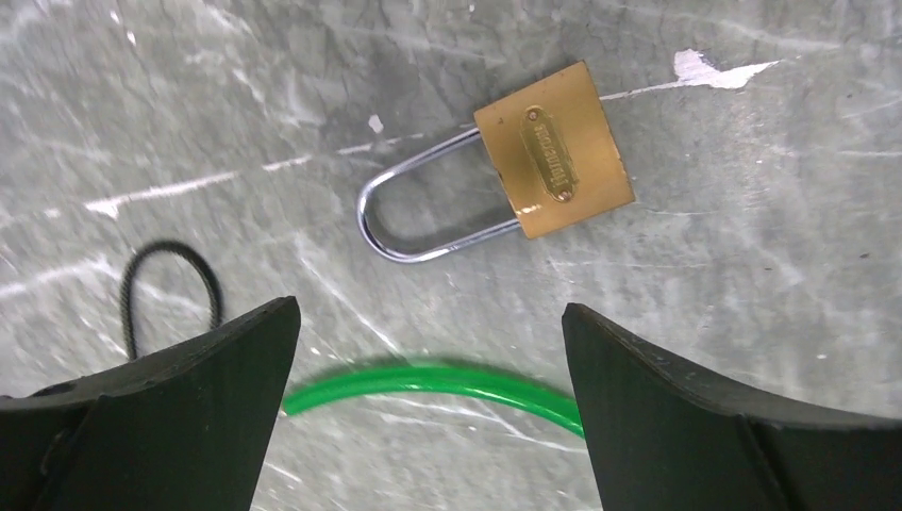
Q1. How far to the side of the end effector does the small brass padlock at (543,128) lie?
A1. 1.6in to the right, approximately.

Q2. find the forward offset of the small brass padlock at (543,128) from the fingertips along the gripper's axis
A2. 2.6in.

